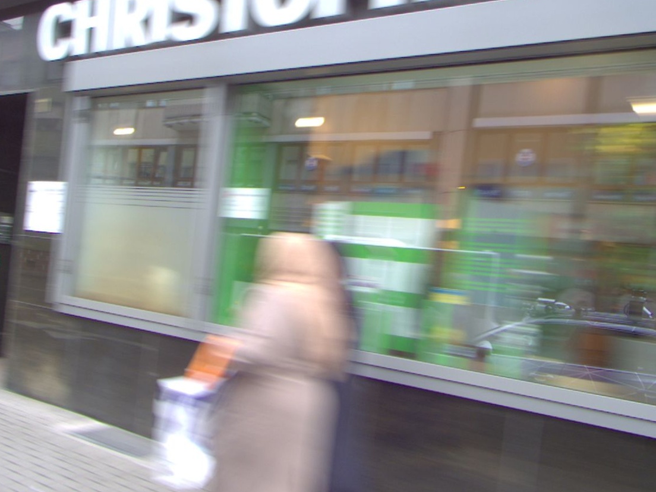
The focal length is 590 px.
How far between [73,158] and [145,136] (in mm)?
1438

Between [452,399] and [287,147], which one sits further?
[287,147]

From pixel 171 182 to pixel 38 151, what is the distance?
1.43m

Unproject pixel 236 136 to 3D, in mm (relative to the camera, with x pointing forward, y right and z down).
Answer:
(4498, -689, -785)

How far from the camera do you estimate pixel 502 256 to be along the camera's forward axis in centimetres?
377

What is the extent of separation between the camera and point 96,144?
5468 mm

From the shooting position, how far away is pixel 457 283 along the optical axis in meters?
3.97

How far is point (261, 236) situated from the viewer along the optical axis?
4693 millimetres

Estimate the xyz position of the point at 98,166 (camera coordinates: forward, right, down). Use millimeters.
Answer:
(5477, -2121, -703)

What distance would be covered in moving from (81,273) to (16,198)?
98.0 inches

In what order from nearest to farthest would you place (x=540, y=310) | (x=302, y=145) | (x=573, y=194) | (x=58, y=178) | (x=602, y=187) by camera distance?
(x=602, y=187) < (x=540, y=310) < (x=573, y=194) < (x=302, y=145) < (x=58, y=178)

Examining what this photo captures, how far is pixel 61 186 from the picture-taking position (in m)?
5.19

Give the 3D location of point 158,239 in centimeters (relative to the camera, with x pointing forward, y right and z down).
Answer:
(463, -134, -4)

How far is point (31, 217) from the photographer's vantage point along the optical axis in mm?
5547

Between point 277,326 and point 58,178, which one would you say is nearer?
point 277,326

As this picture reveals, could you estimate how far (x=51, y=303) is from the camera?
5036 millimetres

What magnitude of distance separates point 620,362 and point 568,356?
0.42 meters

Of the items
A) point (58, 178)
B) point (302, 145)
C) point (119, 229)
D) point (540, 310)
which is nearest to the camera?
point (540, 310)

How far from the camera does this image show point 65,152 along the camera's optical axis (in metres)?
5.10

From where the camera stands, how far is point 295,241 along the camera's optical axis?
19.2 feet

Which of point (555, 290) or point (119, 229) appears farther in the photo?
point (119, 229)

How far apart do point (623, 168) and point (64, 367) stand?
4.63m

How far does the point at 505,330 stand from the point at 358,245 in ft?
3.99
